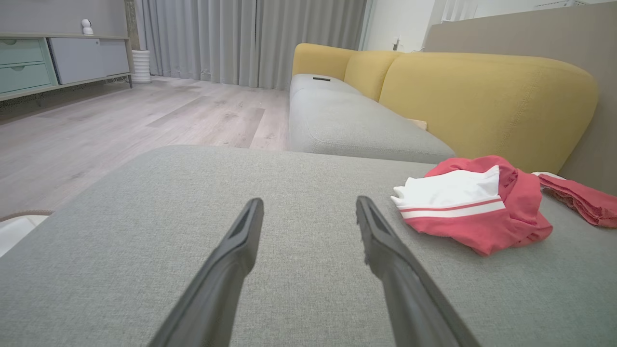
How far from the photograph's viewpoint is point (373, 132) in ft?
2.654

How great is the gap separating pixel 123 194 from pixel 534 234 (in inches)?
21.78

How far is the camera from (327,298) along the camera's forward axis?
220 mm

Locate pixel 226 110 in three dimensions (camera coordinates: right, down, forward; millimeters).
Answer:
(-766, -686, 2193)

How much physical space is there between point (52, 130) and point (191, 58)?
2.615 m

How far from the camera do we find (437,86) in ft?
3.438

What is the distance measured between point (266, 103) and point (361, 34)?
6.312 feet

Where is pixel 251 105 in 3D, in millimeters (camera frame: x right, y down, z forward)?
(-609, -843, 2518)

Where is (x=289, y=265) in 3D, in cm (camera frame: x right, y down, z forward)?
(-1.9, 8.5, 24.4)

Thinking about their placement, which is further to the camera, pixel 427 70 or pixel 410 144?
pixel 427 70

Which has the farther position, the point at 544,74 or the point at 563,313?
the point at 544,74

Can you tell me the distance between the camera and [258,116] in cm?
213.7

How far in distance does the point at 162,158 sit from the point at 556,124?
1.066 metres

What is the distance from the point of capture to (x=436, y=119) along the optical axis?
1.024m

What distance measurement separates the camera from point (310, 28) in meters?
3.351

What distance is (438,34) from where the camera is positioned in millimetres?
1595

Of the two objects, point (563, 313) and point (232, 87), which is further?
point (232, 87)

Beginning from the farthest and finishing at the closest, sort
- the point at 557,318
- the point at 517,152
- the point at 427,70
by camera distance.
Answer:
the point at 427,70
the point at 517,152
the point at 557,318

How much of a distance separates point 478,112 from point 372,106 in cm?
51.3

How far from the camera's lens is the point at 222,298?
0.065m

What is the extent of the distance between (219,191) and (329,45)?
3774mm

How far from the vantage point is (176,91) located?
2.655 meters

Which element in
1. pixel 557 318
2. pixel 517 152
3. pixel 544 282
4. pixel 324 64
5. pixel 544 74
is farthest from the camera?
pixel 324 64
